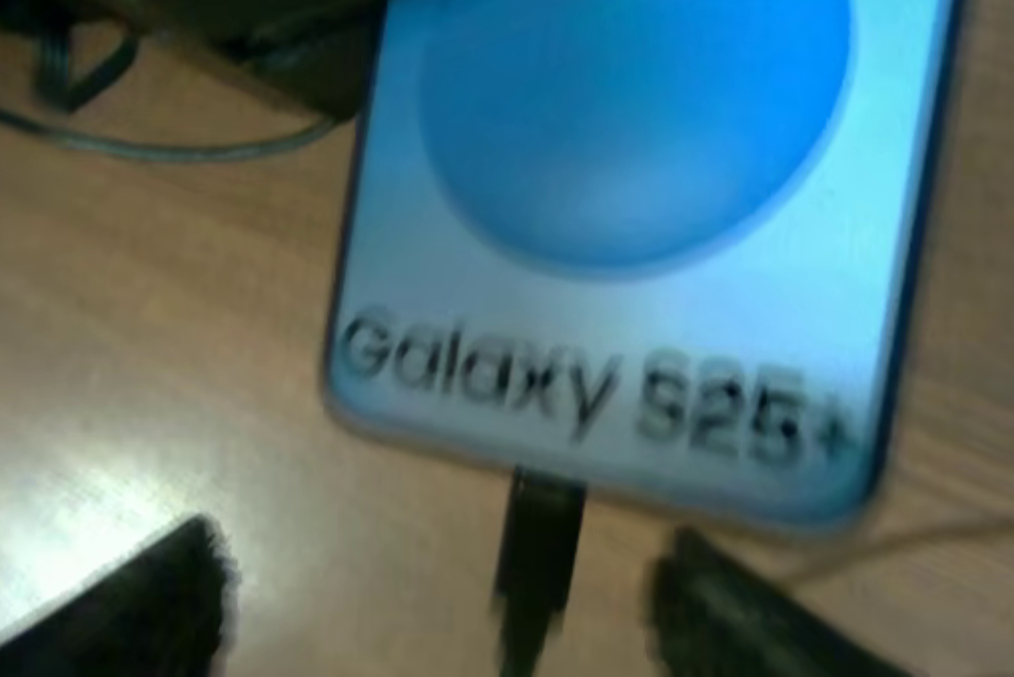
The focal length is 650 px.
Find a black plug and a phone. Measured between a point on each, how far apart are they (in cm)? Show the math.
Black plug: pixel (545, 498), depth ≈ 9.6 cm
Phone: pixel (643, 166), depth ≈ 8.4 cm
Difference in the image plane ≈ 4.8 cm
Depth difference = 9.6 - 8.4 = 1.2 cm
Straight-line distance = √(difference in the image plane² + depth difference²) = √(4.8² + 1.2²) = 4.9 cm
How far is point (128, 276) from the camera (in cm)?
40.7
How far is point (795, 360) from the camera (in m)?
0.08
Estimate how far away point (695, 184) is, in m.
0.08
